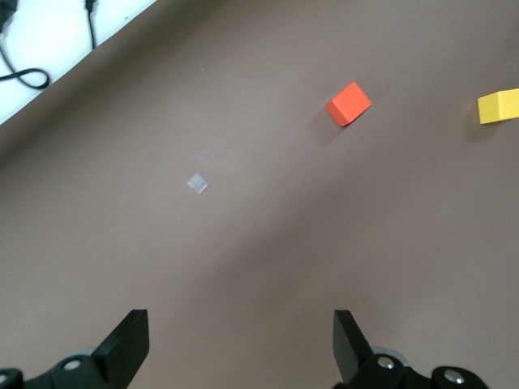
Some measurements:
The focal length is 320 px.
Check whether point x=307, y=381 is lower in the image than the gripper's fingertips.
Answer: yes
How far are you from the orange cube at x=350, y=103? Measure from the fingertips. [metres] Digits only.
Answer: 0.443
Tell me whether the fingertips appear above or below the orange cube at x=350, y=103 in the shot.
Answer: below
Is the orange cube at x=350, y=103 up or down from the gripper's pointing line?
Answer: up
